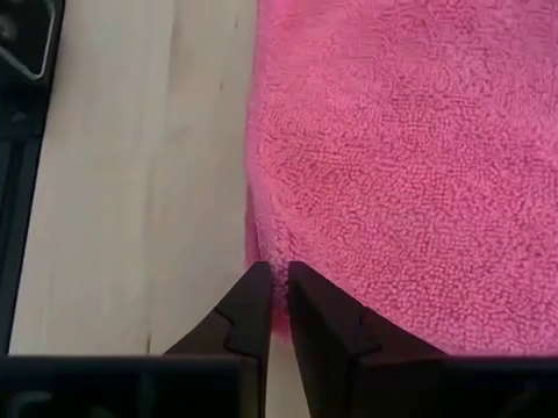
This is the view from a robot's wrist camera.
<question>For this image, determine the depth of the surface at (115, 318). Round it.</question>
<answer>6 inches</answer>
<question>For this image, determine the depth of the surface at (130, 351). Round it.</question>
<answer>6 inches</answer>
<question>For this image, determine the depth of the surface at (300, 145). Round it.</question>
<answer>7 inches</answer>
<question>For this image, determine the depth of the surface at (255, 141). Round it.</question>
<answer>7 inches</answer>
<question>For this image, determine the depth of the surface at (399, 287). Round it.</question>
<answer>6 inches</answer>
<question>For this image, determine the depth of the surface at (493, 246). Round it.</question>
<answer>6 inches</answer>
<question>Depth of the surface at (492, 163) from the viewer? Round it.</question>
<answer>7 inches</answer>
